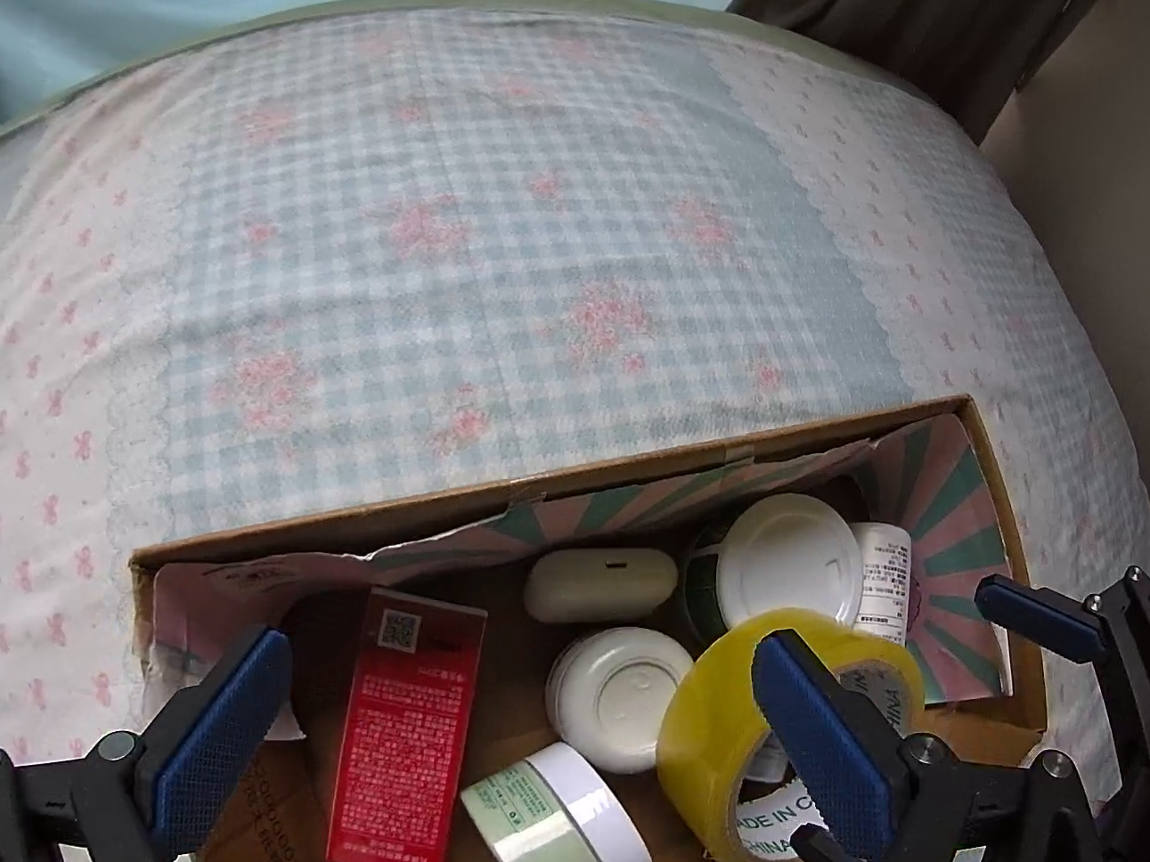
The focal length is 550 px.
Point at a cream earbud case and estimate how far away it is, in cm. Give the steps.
Pixel: (600, 584)
Endpoints: (525, 585), (676, 585)
Size in pixels = 676 − 525 = 151 px
Actual size ≈ 5.7 cm
Distance from the camera = focal length × actual size / size in pixels = 550 × 5.7 / 151 = 20.8 cm
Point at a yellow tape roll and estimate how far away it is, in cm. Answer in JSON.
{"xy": [710, 733], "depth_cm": 14.3}
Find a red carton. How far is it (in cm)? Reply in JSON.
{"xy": [404, 733], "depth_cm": 16.3}
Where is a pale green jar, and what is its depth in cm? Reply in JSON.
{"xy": [569, 840], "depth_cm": 14.0}
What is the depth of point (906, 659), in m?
0.144
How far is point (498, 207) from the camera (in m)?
0.279
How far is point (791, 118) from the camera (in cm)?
35.8
